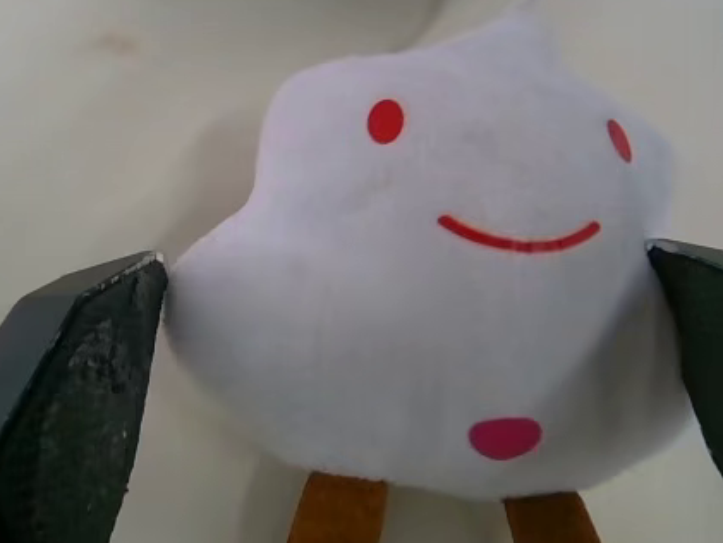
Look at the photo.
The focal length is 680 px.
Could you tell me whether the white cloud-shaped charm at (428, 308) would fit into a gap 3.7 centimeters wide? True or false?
false

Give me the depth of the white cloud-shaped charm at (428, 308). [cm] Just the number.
9.1

